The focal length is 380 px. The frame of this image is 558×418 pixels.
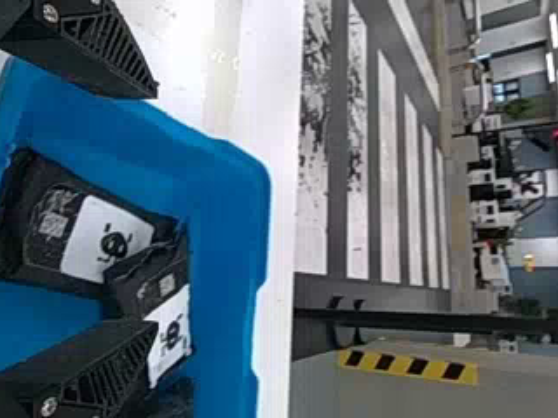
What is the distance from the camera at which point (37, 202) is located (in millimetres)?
246

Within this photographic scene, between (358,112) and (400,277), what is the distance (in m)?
1.676

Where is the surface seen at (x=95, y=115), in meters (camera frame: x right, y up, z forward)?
(-0.127, 0.065, 0.266)

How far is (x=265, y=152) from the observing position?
0.529 metres

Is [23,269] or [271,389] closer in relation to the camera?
[23,269]

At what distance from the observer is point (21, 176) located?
0.245 m

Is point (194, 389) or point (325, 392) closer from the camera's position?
point (194, 389)

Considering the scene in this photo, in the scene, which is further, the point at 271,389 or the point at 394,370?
the point at 394,370

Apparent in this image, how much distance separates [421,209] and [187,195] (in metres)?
4.611

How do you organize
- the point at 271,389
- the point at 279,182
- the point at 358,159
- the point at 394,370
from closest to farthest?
the point at 271,389 < the point at 279,182 < the point at 394,370 < the point at 358,159

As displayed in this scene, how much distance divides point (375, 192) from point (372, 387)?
5.271 feet

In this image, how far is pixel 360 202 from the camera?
2913 millimetres

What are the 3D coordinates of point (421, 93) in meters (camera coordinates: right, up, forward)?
(2.002, 1.635, 5.218)

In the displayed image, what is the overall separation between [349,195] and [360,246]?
0.403 m

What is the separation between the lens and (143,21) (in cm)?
37.1

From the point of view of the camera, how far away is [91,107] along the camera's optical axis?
255 mm

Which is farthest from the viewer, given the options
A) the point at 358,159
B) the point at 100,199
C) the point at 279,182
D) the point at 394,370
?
the point at 358,159

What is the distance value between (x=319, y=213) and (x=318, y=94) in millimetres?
777

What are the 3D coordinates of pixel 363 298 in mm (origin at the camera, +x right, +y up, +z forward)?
(631, -668, 2793)

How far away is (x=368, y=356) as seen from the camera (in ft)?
7.397

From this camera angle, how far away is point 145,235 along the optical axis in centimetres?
31.6

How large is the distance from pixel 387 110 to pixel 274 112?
138.28 inches

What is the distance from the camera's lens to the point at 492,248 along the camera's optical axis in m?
6.658
